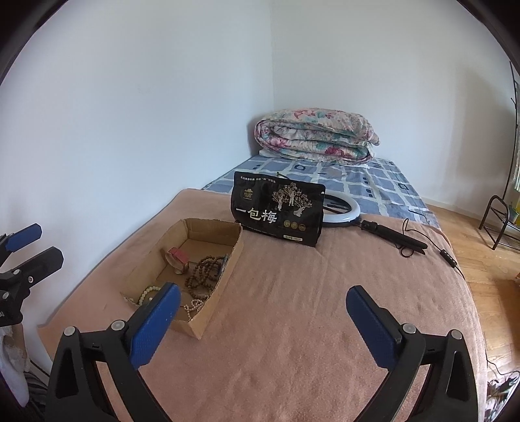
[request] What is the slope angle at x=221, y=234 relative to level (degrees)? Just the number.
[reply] 79
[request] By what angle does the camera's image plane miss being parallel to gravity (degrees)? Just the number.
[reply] 29
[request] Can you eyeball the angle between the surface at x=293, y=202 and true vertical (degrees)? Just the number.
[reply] 11
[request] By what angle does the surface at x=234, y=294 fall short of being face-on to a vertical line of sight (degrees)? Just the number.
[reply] 0
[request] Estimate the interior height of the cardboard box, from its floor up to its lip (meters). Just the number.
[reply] 0.055
